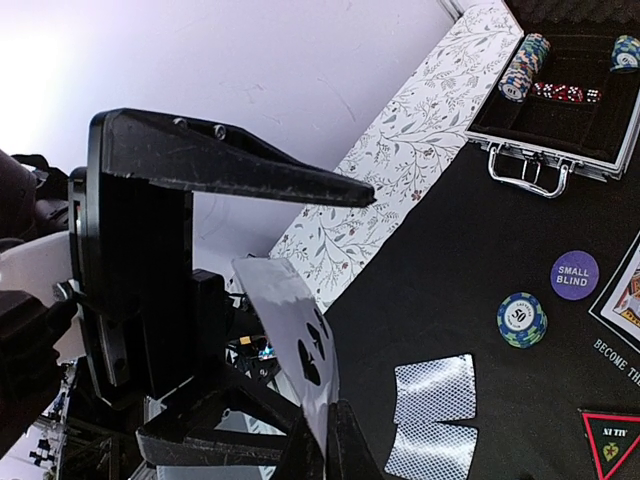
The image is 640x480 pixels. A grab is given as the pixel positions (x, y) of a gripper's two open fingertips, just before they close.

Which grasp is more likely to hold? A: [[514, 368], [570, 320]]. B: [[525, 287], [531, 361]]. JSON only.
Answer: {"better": "B", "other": "slips"}

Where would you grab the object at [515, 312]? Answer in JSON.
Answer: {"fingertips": [[499, 348], [550, 299]]}

